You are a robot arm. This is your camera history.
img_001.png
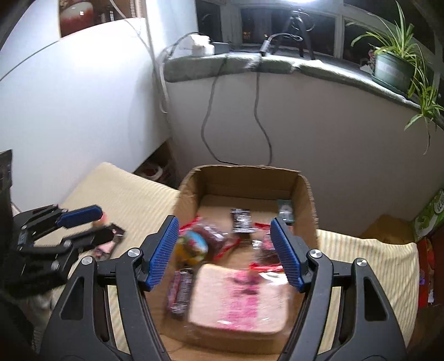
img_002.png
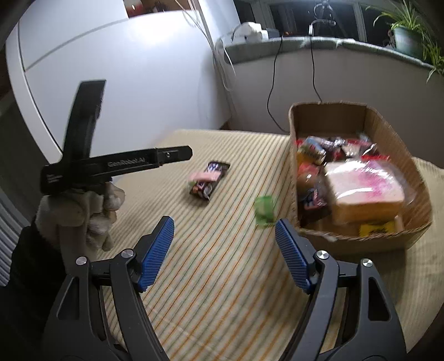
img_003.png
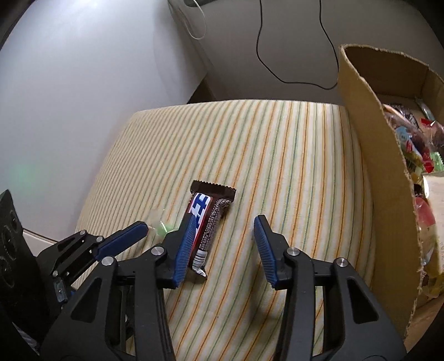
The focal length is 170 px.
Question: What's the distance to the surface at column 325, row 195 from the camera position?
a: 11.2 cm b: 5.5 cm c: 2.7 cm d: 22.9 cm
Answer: a: 11.2 cm

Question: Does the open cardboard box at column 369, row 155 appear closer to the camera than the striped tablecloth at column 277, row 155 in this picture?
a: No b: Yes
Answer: b: Yes

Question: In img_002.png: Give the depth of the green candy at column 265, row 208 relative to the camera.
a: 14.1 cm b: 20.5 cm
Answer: b: 20.5 cm

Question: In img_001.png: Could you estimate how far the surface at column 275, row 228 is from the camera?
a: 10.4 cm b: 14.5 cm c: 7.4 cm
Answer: a: 10.4 cm

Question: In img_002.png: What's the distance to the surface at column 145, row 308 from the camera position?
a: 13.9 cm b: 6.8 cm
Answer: a: 13.9 cm

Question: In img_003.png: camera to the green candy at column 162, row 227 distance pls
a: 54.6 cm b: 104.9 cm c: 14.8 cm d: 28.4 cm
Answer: c: 14.8 cm

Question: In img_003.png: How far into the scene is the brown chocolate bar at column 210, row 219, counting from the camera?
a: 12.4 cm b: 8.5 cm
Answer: a: 12.4 cm

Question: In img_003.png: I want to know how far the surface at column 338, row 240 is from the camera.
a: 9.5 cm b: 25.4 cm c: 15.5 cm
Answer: a: 9.5 cm

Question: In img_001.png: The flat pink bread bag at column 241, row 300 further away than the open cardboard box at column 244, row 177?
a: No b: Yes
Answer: a: No

